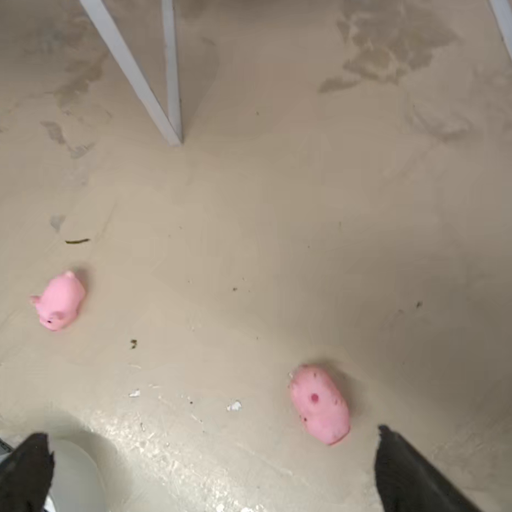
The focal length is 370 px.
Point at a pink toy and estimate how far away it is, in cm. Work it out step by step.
Location: (317, 397)
Edge pixels: (300, 413), (340, 393)
Span in the image = sqrt((340 - 300)^2 + (413 - 393)^2) = 45 px
Real span: about 2.8 cm
Depth = focal length * real span / span in the image = 370 * 2.8 / 45 = 23.0 cm
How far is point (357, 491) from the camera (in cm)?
24.7
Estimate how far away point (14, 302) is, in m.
0.345
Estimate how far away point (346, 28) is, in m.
0.335
